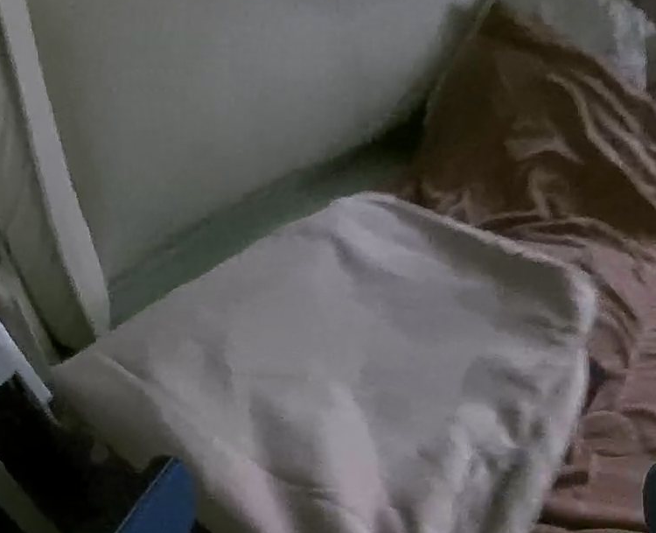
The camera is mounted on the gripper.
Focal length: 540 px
The distance between the lens and pixel [150, 198] is 59.5 cm.
In this image, the depth of pixel [611, 497] is roughly 35.2 cm.
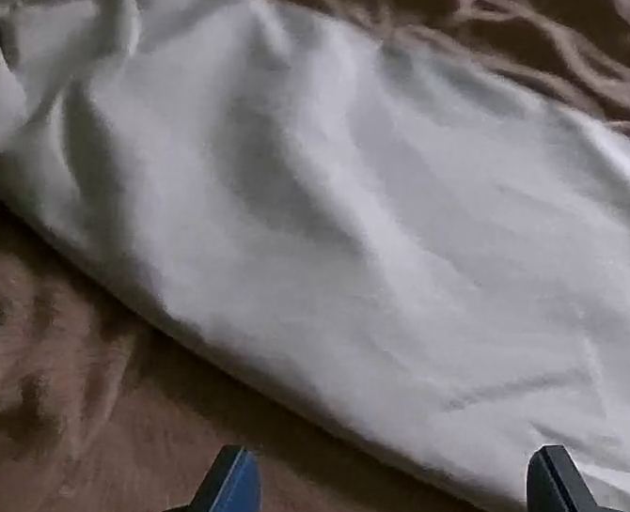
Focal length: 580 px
The distance between the lens and pixel [601, 127] is 31.2 cm.
In this image, the depth of pixel [107, 98] is roughly 20.7 cm.
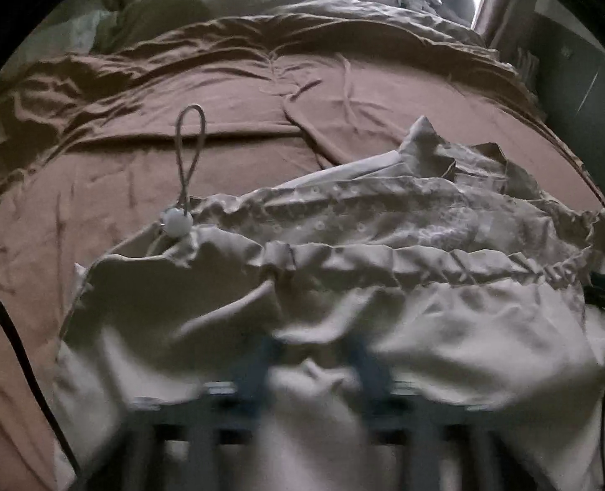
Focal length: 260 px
The distance between the lens and pixel [497, 326] is 11.4 cm.
In this image, the depth of pixel [199, 325] is roughly 11.2 cm.
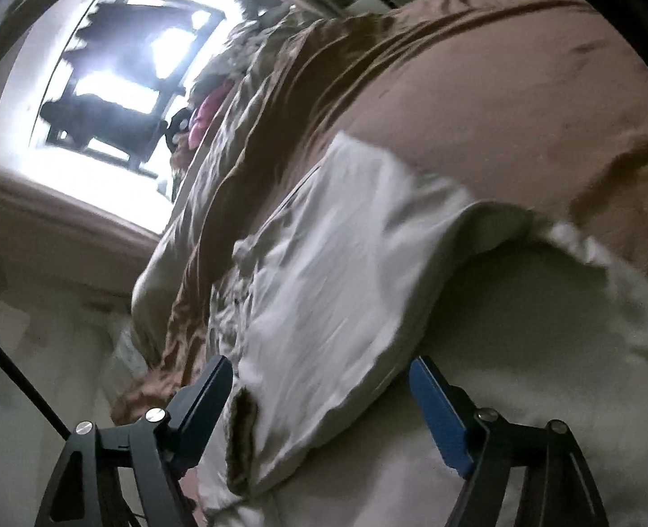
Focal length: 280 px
The distance between the lens and pixel [159, 360] is 98.7 cm.
In this image, the depth of pixel [96, 372] is roughly 111.1 cm.
